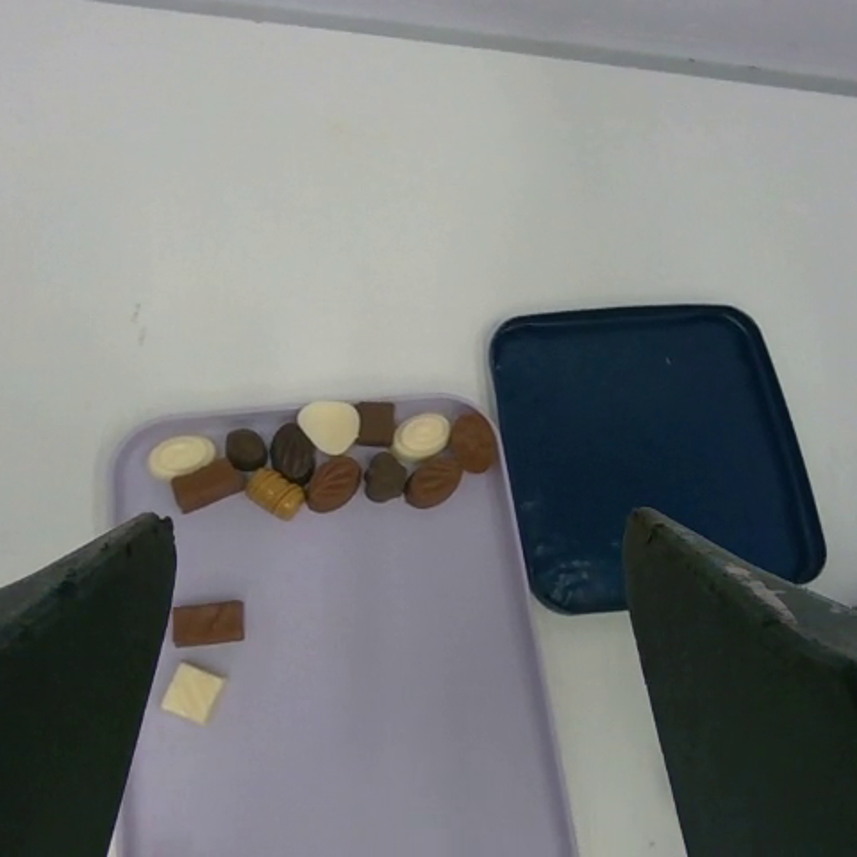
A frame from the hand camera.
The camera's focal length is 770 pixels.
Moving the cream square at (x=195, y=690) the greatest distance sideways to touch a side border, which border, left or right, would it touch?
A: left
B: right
B
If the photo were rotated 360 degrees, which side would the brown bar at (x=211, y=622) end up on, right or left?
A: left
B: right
A
